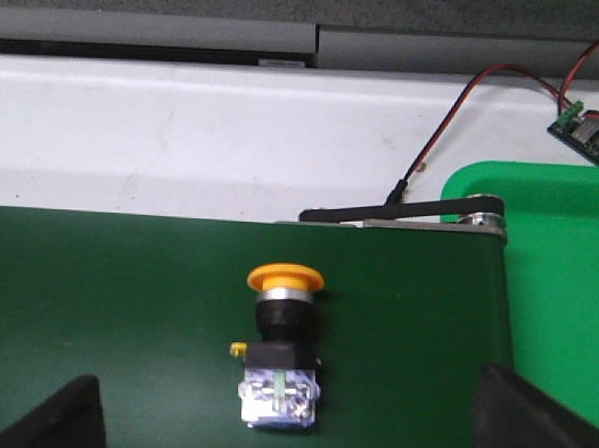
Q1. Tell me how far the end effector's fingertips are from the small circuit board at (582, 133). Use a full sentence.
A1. The Euclidean distance from the gripper fingertips to the small circuit board at (582, 133) is 38.1cm.

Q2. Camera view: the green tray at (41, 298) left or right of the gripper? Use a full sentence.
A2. To reach the green tray at (41, 298), the hand has to go left.

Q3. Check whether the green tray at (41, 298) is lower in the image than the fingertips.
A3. No.

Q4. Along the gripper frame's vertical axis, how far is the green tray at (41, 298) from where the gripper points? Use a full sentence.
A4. The up/down offset of the green tray at (41, 298) from the tool axis, in the gripper's frame, is 5.4cm down.

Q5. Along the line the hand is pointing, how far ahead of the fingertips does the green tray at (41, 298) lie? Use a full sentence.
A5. Depth-wise, along the approach, the green tray at (41, 298) lies in front of the fingers by 17.5cm.

